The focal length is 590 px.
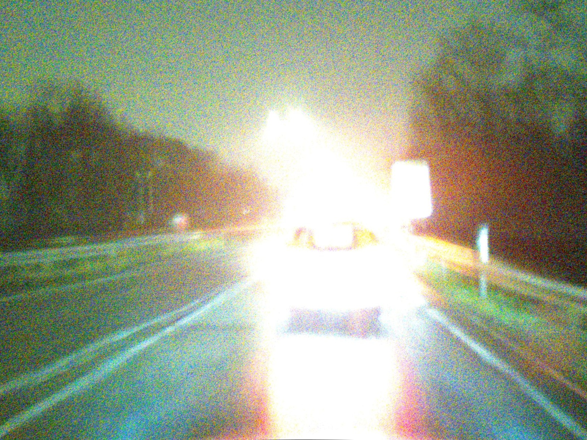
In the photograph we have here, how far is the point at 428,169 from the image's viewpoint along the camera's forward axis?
39746 millimetres

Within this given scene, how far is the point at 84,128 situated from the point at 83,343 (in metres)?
39.8

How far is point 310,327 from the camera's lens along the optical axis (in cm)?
807

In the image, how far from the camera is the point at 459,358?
6.72 m

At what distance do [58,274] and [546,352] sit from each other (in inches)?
495

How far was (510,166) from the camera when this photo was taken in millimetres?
21755

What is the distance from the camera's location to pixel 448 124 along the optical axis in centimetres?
3905

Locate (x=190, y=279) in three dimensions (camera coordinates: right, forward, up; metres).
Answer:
(-2.62, 15.19, -1.46)

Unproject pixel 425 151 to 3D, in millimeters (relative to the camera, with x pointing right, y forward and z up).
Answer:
(8835, 39620, 4404)

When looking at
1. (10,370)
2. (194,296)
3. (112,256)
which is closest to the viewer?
(10,370)

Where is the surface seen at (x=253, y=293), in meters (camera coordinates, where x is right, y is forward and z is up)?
(-0.83, 12.24, -1.45)

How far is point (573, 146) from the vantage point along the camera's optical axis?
16.2 meters

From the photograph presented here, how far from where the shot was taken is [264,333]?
811 centimetres

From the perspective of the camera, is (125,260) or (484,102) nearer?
(125,260)

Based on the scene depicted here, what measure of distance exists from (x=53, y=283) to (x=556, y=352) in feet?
37.3

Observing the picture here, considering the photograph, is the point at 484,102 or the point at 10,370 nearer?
the point at 10,370

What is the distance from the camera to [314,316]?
312 inches

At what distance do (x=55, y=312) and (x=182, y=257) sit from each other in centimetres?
1454

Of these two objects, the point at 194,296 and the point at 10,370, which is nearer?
the point at 10,370

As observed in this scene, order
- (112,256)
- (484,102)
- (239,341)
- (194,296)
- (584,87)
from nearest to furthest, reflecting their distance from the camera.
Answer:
(239,341)
(194,296)
(112,256)
(584,87)
(484,102)

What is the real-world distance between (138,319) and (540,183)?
1244cm

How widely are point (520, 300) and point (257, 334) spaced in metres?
5.81

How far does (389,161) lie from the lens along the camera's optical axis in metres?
40.2
